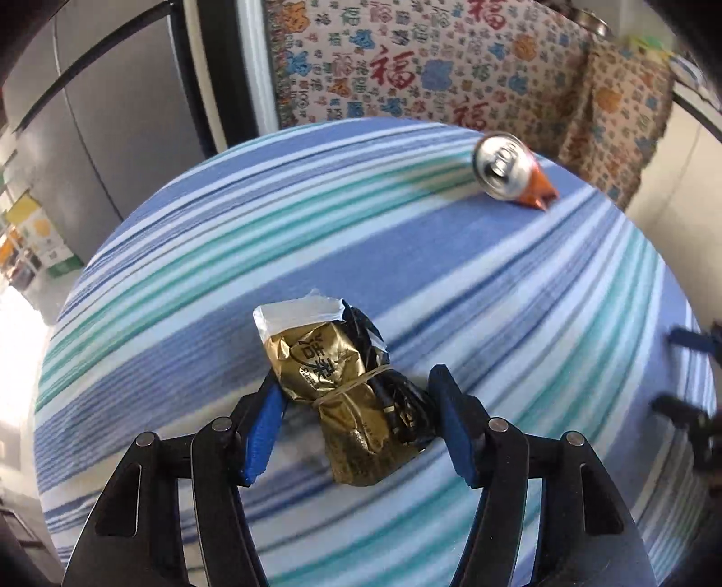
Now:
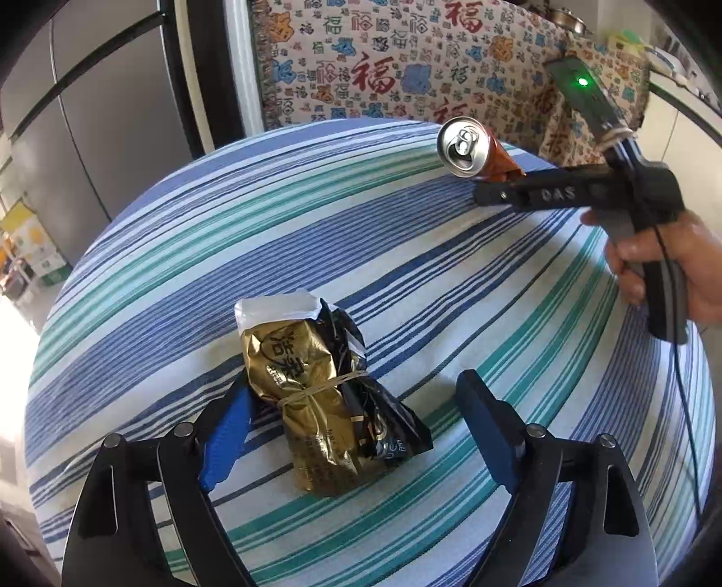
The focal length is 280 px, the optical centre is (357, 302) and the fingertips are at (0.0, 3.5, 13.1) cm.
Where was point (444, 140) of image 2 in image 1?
[479, 157]
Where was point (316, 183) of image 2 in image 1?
[338, 197]
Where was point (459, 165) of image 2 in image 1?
[494, 185]
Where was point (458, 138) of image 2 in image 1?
[496, 156]
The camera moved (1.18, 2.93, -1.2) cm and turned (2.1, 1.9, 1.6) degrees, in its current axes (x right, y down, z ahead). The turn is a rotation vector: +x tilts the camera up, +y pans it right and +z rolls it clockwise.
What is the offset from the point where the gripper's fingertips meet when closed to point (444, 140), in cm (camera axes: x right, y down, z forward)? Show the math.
In image 1: (479, 157)
Lens distortion: too large to triangulate
Estimated depth ≈ 19.8 cm
Right of the camera ≈ 7.3 cm
Down from the camera ≈ -13.6 cm
From the fingertips = (right, down, depth) − fingertips = (7.3, -13.6, 19.8) − (0.0, 3.5, 13.1) = (7.3, -17.1, 6.7) cm
Between the fingers? no
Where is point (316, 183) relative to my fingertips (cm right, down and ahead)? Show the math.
In image 1: (338, 197)
Lens distortion: too large to triangulate
Estimated depth ≈ 24.2 cm
Right of the camera ≈ -3.8 cm
Down from the camera ≈ -11.1 cm
From the fingertips = (right, down, depth) − fingertips = (-3.8, -11.1, 24.2) − (0.0, 3.5, 13.1) = (-3.8, -14.6, 11.1) cm
Between the fingers? no
